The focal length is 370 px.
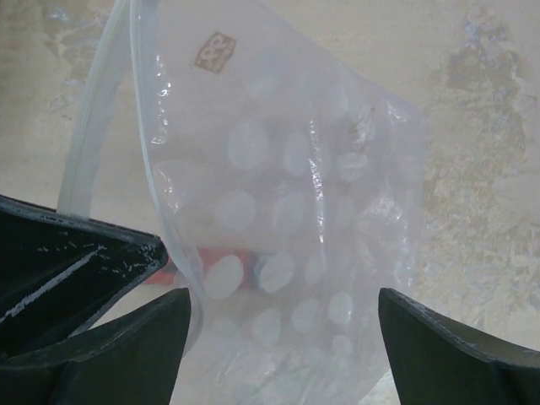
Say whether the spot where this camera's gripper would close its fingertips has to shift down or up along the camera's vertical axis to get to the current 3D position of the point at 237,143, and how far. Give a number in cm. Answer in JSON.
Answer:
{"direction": "up", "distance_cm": 9.4}

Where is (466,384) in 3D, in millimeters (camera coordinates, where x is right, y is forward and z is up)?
(40, 72, -37)

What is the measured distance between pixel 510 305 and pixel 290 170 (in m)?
0.249

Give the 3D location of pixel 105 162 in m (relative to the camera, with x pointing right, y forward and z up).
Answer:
(-0.155, 0.352, 0.038)

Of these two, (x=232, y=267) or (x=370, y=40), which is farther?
(x=370, y=40)

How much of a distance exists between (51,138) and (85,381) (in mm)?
344

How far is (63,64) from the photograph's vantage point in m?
0.362

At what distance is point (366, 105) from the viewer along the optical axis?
0.357 meters

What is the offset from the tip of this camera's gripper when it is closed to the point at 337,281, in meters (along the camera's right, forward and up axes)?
(0.057, 0.189, -0.035)

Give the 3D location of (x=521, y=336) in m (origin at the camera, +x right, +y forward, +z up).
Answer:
(0.242, 0.335, -0.129)

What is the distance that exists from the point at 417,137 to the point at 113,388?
344mm

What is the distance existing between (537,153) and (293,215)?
0.257 meters

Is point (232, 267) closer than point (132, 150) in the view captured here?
Yes

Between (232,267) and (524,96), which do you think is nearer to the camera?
(232,267)

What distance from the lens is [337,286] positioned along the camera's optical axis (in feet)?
1.096

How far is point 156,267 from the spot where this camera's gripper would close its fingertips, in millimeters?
65

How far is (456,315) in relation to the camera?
0.337 meters

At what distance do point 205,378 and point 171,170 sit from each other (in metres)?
0.192

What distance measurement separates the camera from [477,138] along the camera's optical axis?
0.355m

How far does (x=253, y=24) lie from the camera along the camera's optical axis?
366 millimetres

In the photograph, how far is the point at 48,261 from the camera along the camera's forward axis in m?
0.138

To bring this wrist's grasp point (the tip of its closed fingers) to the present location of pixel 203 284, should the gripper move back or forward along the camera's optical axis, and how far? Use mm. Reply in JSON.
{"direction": "forward", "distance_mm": 184}

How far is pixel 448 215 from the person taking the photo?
1.139 feet

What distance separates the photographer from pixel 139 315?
0.105m

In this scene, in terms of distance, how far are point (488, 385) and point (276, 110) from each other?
311 mm
